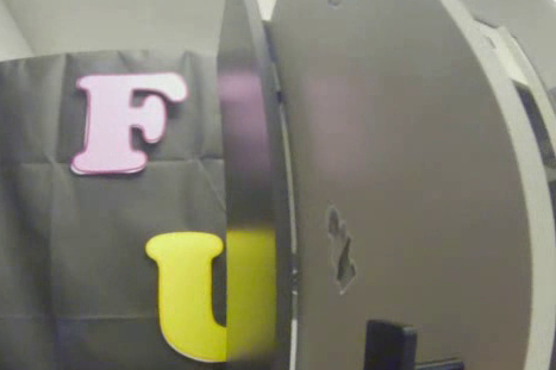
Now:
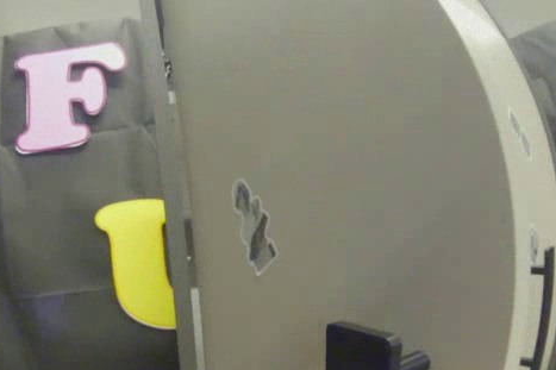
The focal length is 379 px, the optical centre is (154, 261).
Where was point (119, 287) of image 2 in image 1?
[164, 317]
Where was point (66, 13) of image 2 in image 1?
[125, 40]
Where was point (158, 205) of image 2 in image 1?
[211, 239]
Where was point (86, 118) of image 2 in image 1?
[144, 145]
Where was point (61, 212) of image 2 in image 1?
[111, 236]
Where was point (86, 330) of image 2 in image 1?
[124, 357]
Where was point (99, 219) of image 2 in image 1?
[149, 247]
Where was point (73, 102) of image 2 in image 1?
[132, 128]
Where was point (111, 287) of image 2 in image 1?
[155, 316]
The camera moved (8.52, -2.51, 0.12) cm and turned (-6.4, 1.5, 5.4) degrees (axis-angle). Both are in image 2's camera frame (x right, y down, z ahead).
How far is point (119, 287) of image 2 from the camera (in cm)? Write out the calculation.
Same point in image 1: (164, 317)
Lens distortion: too large to triangulate
Estimated depth ≈ 83.9 cm
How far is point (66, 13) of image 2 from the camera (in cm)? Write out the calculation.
Same point in image 1: (125, 40)
Lens distortion: too large to triangulate
Estimated depth ≈ 196.4 cm
